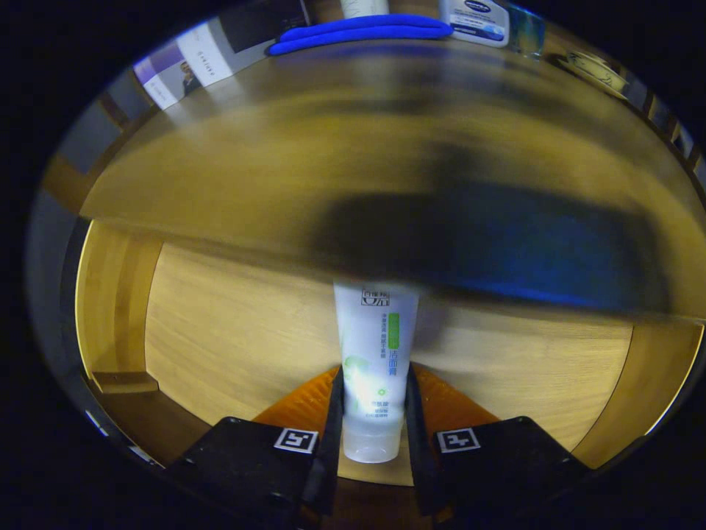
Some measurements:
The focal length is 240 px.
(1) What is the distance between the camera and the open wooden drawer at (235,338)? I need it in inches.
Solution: The camera is 6.9 inches from the open wooden drawer at (235,338).
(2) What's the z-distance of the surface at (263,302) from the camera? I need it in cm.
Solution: The depth is 17.7 centimetres.
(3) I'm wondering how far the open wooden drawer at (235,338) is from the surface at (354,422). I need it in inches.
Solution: It's about 4.8 inches.
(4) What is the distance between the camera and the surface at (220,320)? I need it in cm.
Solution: Roughly 18.3 centimetres.
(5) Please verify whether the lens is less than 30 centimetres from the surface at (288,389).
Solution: yep
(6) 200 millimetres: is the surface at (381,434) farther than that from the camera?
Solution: nope
